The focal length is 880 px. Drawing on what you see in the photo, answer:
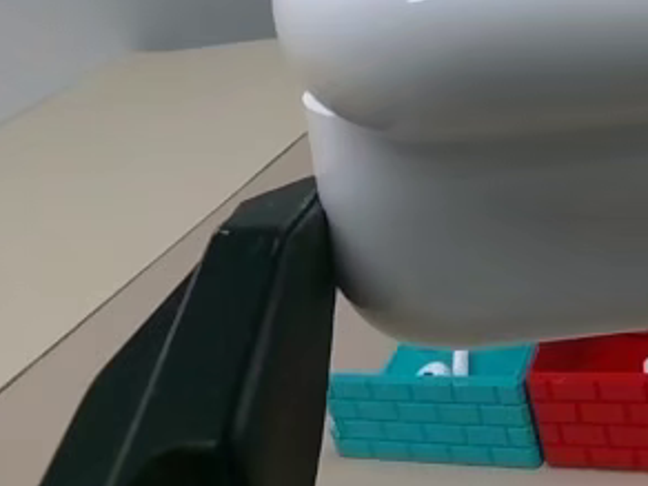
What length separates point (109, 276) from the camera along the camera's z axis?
0.467 m

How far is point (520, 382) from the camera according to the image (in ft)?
0.825

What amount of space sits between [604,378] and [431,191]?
17.4 centimetres

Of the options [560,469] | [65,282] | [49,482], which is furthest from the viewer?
[65,282]

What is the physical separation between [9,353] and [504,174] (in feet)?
1.238

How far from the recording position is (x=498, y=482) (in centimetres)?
25.7

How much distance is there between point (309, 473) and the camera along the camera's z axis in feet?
0.271

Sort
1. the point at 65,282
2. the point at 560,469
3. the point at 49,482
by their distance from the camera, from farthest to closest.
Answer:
the point at 65,282 → the point at 560,469 → the point at 49,482

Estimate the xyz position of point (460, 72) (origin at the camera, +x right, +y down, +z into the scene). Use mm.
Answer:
(11, -14, 68)

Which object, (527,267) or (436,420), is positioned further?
(436,420)

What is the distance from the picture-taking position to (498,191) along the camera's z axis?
0.270ft

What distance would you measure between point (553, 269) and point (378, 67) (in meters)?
0.030

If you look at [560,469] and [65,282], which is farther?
[65,282]

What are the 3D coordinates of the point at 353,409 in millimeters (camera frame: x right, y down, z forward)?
(10, 53, 287)

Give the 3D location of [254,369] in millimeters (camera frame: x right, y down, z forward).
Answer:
(-5, 9, 67)

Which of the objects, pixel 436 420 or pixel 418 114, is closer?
pixel 418 114

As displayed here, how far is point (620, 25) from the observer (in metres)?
0.065

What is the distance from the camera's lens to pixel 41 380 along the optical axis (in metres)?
0.392

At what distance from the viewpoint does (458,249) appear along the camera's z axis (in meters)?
0.086

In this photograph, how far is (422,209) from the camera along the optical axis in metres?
0.084

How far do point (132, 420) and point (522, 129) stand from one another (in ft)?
0.126
